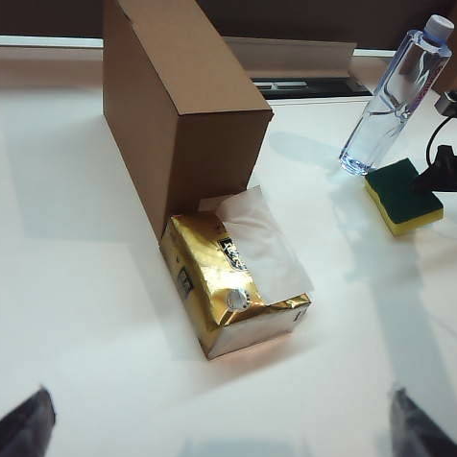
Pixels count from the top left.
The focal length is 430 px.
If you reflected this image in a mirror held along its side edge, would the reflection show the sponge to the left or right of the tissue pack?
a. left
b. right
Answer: a.
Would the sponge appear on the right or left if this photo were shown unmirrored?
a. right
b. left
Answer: a.
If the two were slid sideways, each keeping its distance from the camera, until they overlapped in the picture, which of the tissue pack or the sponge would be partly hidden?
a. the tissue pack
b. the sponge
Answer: b.
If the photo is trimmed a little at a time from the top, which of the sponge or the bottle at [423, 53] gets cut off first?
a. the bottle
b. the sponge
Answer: a.
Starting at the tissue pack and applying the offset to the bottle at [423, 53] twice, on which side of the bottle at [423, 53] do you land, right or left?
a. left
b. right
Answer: b.
